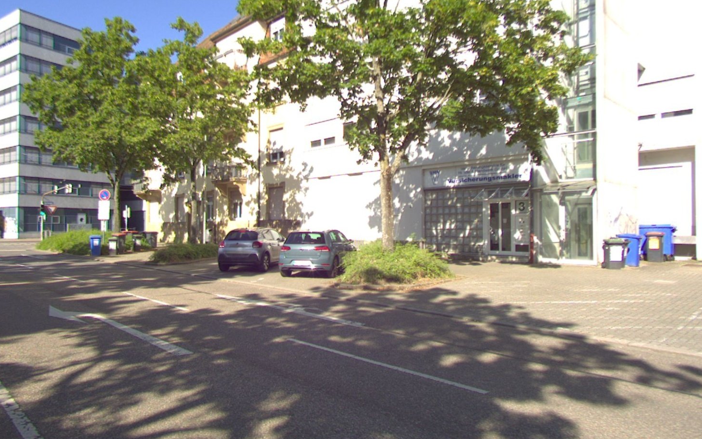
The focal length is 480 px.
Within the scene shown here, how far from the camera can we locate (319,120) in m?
25.5

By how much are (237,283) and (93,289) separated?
3.87m

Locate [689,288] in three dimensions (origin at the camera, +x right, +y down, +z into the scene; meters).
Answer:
(7.80, 1.55, 11.77)

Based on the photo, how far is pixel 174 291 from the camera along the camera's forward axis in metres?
11.7

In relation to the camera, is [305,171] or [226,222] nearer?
[305,171]

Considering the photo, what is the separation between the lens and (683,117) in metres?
19.0

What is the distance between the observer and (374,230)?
2297 cm

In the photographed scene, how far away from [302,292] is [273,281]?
2380mm

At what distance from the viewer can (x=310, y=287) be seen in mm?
12604

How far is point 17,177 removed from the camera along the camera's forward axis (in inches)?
2236

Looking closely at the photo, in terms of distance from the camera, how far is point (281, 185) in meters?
27.7

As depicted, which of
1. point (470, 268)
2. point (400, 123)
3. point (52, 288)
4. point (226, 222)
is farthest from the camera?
point (226, 222)

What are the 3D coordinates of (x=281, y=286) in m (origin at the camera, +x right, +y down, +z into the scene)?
(-1.91, 1.78, 12.99)

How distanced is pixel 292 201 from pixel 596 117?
1521 cm

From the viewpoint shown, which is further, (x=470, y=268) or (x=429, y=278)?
(x=470, y=268)

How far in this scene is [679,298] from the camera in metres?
10.6

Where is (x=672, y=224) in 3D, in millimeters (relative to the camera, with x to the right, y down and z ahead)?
(11691, 169, 18509)

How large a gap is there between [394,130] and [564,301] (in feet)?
20.3

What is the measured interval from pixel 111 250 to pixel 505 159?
64.8 ft

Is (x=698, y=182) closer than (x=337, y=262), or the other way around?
(x=337, y=262)

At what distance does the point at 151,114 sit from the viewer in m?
21.5

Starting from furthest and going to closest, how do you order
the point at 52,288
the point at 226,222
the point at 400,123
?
the point at 226,222
the point at 400,123
the point at 52,288

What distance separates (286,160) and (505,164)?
13.0 metres
